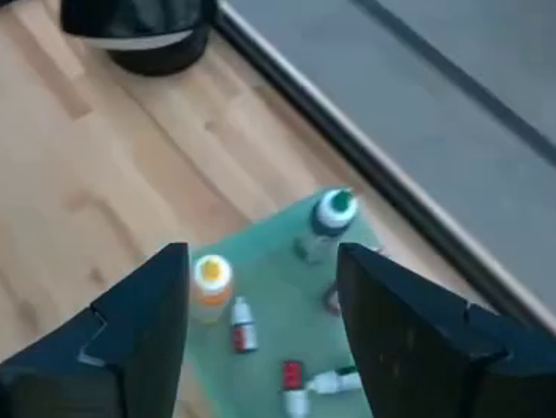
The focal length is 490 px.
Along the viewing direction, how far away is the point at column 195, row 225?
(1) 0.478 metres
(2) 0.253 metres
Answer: 1
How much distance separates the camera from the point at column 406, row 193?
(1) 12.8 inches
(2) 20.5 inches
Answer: 2
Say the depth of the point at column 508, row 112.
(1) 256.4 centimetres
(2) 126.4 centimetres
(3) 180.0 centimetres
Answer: 3
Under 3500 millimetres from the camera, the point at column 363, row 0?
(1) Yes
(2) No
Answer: 1
